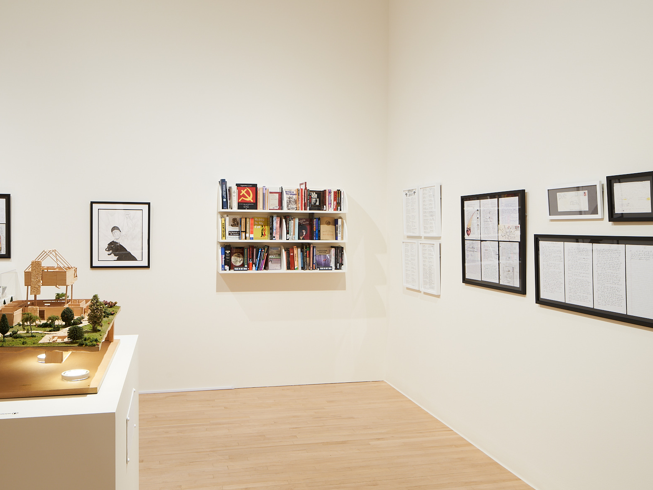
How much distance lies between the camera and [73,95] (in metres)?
4.07

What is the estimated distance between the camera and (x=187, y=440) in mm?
3253

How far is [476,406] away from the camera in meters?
3.42

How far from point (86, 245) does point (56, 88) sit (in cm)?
141

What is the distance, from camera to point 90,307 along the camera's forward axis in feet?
5.50

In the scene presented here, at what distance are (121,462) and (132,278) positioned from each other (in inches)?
120

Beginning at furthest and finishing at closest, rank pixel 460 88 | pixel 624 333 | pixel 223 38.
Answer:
pixel 223 38
pixel 460 88
pixel 624 333

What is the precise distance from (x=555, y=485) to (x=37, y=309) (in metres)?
2.81

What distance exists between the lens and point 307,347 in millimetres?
4671

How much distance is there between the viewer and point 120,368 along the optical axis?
1695 millimetres

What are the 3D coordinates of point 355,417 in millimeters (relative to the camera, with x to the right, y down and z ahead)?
(233, 1407, 3831)

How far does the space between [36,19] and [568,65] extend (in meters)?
4.19

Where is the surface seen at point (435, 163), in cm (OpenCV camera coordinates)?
(91, -68, 405)

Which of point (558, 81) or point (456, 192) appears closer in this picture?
point (558, 81)

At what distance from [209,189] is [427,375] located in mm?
2591

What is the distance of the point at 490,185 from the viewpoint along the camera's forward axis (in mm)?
3356

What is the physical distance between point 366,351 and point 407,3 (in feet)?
11.2

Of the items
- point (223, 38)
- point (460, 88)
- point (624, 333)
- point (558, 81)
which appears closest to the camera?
point (624, 333)

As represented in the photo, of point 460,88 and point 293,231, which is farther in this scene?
point 293,231

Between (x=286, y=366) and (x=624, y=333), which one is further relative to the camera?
(x=286, y=366)

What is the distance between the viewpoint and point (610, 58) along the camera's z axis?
2476 mm

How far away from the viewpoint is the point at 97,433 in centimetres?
127

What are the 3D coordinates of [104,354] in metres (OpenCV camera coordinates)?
(-0.89, 0.44, 1.82)
